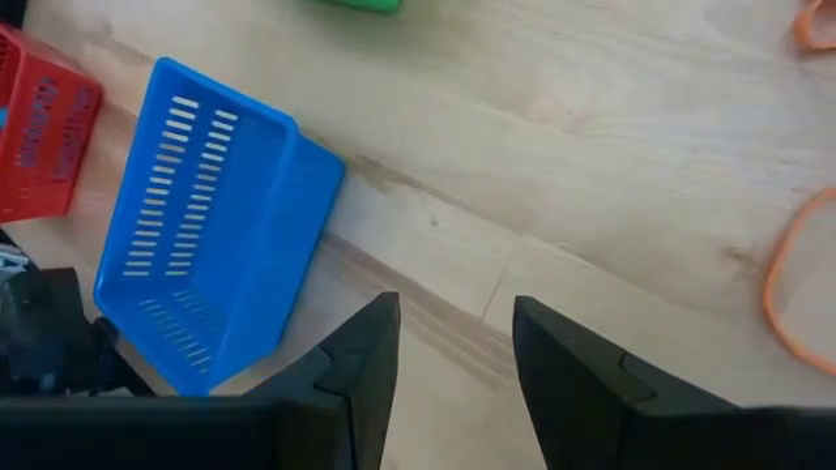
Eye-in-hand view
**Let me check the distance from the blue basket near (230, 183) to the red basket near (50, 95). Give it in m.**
The Euclidean distance from the blue basket near (230, 183) to the red basket near (50, 95) measures 0.179 m.

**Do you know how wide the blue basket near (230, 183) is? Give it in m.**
For the blue basket near (230, 183), the width is 0.115 m.

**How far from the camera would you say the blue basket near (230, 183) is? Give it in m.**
Measured from the camera, the blue basket near (230, 183) is 0.275 m away.

